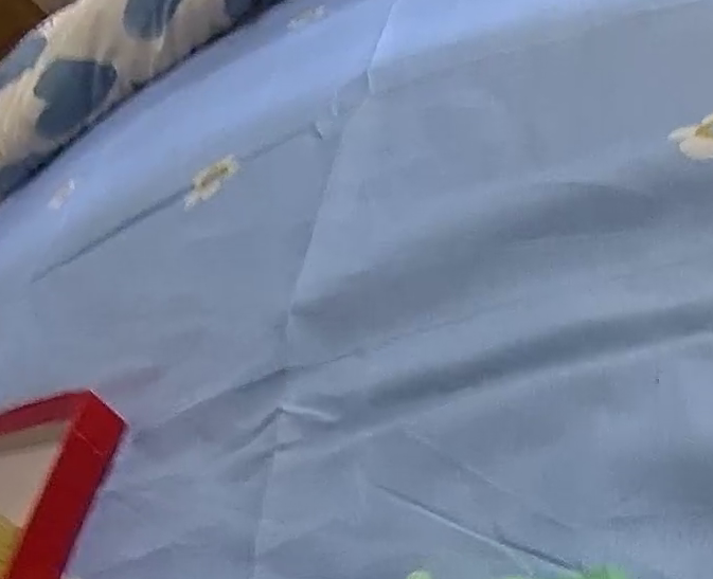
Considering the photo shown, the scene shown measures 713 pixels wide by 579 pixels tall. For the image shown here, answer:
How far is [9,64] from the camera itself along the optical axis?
37.91 inches

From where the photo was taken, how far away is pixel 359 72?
0.453 meters

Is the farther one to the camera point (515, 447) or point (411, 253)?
point (411, 253)

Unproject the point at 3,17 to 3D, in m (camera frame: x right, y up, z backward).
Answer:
(-0.961, 0.773, -1.458)

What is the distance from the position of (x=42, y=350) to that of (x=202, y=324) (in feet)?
0.610

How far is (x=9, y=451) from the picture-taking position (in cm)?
35.9

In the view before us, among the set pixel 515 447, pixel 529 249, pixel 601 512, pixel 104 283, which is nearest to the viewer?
pixel 601 512

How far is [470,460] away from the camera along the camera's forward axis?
18.2 centimetres

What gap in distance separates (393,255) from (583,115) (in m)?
0.109

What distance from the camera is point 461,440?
18.8 cm

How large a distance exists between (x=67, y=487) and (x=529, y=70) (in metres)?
0.308

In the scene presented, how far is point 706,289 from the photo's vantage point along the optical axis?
18.2cm

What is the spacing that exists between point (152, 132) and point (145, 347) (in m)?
0.386

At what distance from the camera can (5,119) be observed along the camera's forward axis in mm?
877

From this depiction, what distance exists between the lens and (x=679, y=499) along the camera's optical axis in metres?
0.139

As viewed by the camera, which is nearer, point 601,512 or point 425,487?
point 601,512

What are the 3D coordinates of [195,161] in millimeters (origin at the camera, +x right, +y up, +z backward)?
(-129, 105, -502)

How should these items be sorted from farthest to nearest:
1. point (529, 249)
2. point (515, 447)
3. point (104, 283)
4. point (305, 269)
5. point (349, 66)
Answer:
point (349, 66)
point (104, 283)
point (305, 269)
point (529, 249)
point (515, 447)

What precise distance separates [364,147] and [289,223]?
60mm

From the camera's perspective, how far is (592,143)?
10.24 inches

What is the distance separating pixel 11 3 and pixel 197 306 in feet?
5.488

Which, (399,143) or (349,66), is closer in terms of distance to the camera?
(399,143)

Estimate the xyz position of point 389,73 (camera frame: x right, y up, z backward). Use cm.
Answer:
(1.7, 14.6, -42.3)
